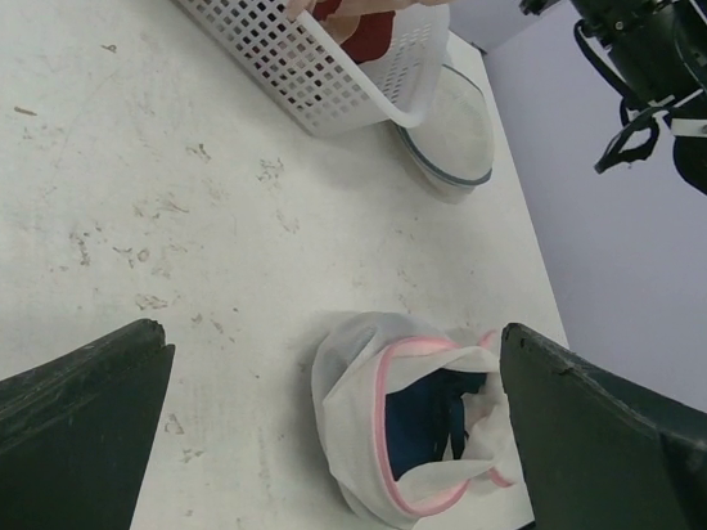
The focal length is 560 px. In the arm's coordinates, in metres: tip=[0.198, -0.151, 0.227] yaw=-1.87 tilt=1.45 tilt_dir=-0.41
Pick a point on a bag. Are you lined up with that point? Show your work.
Bag: at (408, 391)
Going straight down, the gripper lands at: (37, 448)
Offset right in the picture ≈ 0.233 m
Offset up in the picture ≈ 0.073 m
Picture right, in the arm's axes = (cos(yaw), sin(yaw)) = (cos(-1.87), sin(-1.87)) = (-0.295, -0.956)
Picture up, in the arm's axes = (-sin(yaw), cos(yaw)) = (0.956, -0.295)
Move = offset right × picture right + offset up × picture up = 0.233 × (-0.295, -0.956) + 0.073 × (0.956, -0.295) = (0.001, -0.244) m
Goal = tip + move = (0.198, -0.151) + (0.001, -0.244) = (0.199, -0.395) m
Distance to move = √(0.001² + (-0.244)²) = 0.244 m
Lined up (within 0.02 m)? 0.244 ≥ 0.02, so no
